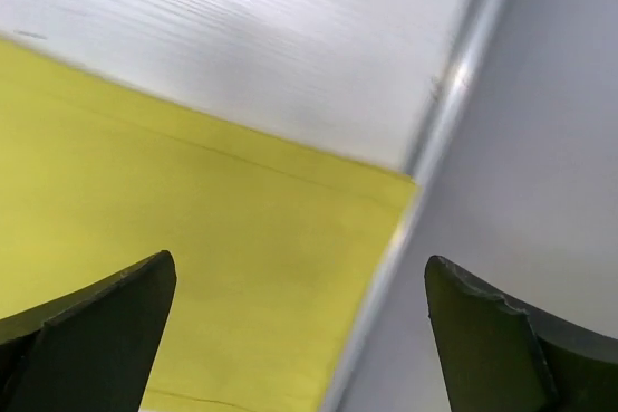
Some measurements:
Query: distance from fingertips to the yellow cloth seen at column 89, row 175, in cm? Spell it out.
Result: thirteen centimetres
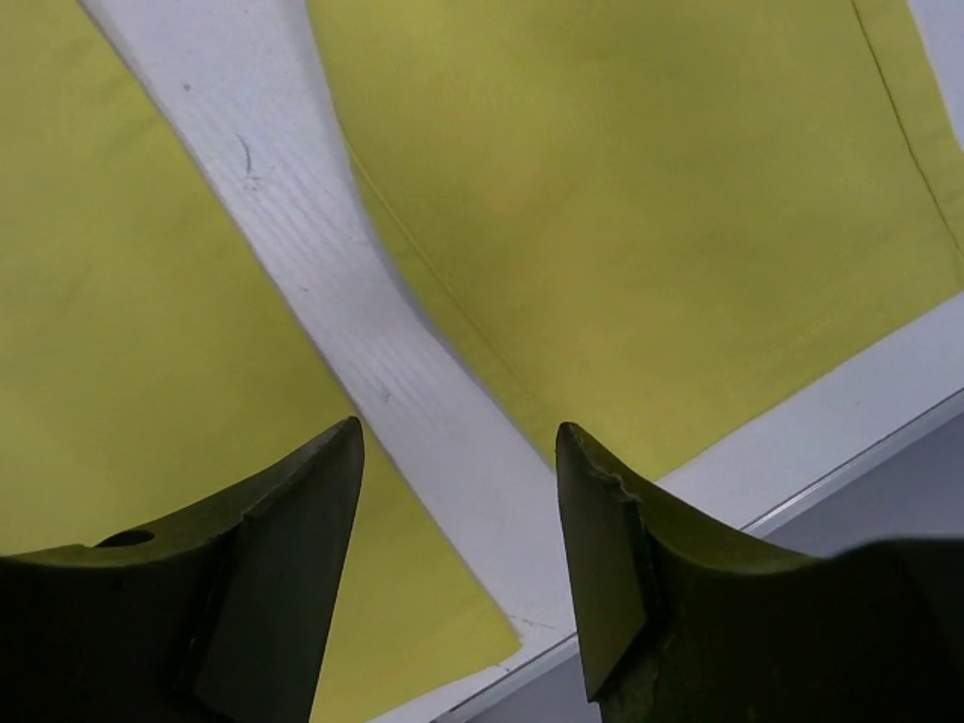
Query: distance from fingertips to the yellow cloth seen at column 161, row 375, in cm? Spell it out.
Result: thirteen centimetres
